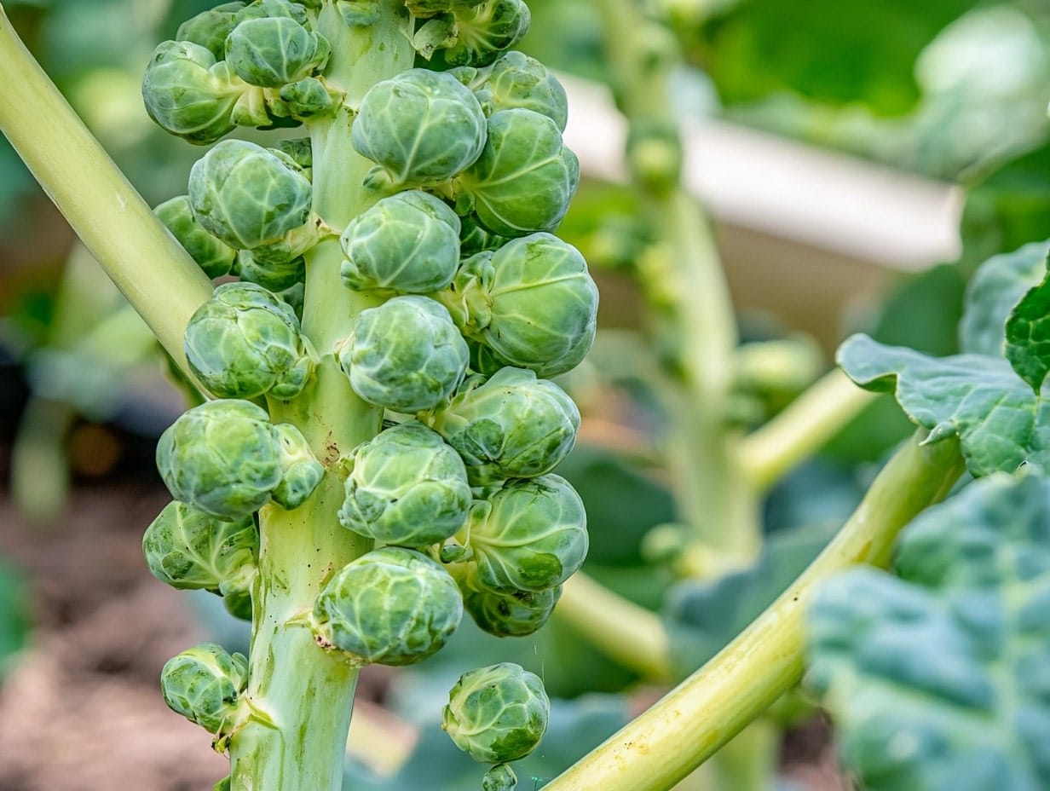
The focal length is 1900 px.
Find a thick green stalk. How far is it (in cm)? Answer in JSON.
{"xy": [764, 643], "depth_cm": 47.6}
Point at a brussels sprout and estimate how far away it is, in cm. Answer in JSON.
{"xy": [230, 458], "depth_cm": 42.8}
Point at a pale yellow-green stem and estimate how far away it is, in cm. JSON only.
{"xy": [801, 429], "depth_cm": 87.4}
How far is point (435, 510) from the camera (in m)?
0.43
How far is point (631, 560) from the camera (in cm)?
101.7
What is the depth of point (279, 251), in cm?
44.8
